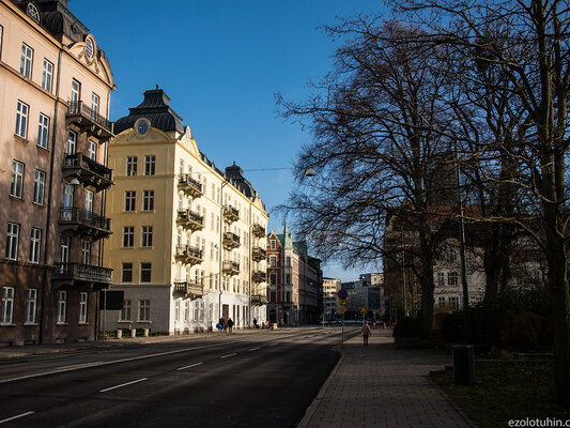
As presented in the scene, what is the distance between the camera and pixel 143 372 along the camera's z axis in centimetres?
1503

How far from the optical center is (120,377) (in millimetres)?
13883

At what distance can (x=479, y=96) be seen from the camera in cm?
1065

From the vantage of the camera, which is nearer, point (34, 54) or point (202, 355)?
point (202, 355)

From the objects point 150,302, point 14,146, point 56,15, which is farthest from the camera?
point 150,302

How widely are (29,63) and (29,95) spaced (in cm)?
199

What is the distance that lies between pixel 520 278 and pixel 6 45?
30.6 m

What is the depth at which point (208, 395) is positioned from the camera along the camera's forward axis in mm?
11201

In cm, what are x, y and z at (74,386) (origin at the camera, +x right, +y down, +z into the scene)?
(-472, 386, 1185)

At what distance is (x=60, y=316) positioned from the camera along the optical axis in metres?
32.4

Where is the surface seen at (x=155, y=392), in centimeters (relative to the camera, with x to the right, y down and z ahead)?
(-278, 383, 1141)

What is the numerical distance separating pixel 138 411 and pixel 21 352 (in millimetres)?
17724

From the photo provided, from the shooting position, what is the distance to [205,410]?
9446 mm

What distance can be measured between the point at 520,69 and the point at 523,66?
1.11 ft

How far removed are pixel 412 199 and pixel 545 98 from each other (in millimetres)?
13099

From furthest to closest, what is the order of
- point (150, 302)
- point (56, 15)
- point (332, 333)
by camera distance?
point (332, 333)
point (150, 302)
point (56, 15)

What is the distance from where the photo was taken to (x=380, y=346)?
3020 cm

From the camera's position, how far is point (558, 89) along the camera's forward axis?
371 inches

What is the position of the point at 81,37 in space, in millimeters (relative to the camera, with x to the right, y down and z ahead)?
(-13762, -11913, 35880)

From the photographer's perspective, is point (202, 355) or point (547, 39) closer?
point (547, 39)

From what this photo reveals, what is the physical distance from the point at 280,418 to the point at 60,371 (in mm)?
8671

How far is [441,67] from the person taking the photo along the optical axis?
9524 mm

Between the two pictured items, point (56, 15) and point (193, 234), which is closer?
point (56, 15)
